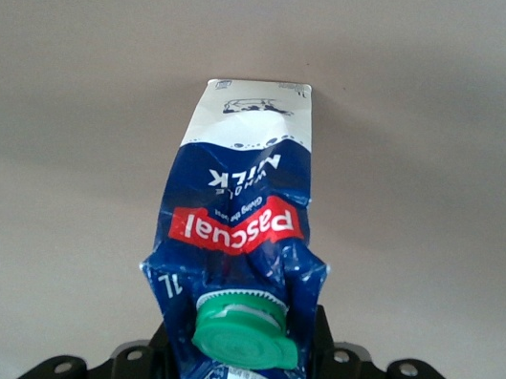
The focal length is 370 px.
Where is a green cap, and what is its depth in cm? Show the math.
Location: (242, 328)
Edge pixels: (195, 322), (292, 340)
Size in the image = sqrt((292 - 195)^2 + (340 - 322)^2) = 99 px
Actual size ≈ 3.1 cm
Distance from the camera = focal length * actual size / size in the image = 370 * 3.1 / 99 = 11.6 cm
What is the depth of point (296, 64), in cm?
25.5
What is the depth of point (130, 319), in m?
0.419
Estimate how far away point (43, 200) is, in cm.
33.1
